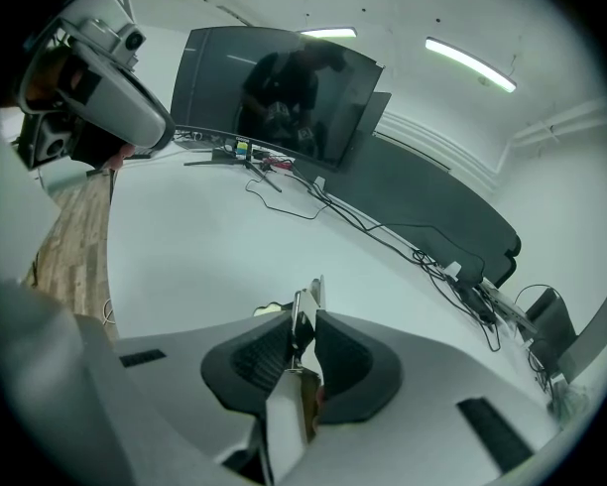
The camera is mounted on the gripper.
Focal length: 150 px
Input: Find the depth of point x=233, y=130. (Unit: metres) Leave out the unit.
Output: 0.368
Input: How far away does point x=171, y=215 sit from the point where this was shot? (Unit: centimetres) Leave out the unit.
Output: 20.5
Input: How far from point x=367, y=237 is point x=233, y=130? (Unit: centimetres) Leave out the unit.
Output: 50.9
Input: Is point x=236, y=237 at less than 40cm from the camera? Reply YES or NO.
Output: YES.
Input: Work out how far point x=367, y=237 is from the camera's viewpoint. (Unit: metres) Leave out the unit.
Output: 0.378
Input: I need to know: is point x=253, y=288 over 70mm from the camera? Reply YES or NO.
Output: YES.
